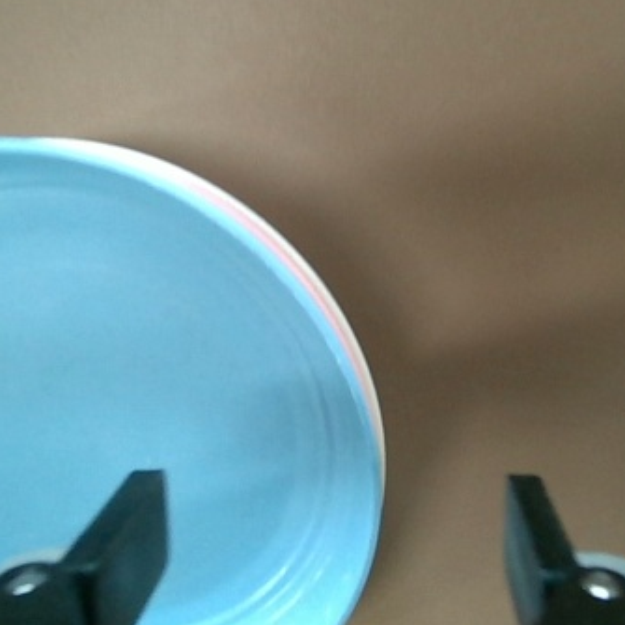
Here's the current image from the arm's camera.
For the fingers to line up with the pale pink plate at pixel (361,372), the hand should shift 3 millimeters to the right.
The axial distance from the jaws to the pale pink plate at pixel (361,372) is 57 millimeters.
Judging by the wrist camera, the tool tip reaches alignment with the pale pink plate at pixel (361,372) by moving up.
